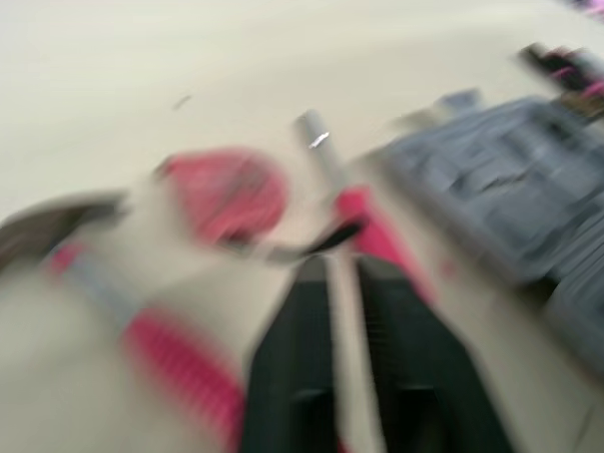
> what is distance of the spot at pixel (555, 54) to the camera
18.0 inches or so.
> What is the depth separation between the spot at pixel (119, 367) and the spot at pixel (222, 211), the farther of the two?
Looks like 2.2 inches.
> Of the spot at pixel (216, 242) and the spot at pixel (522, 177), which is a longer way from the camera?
the spot at pixel (522, 177)
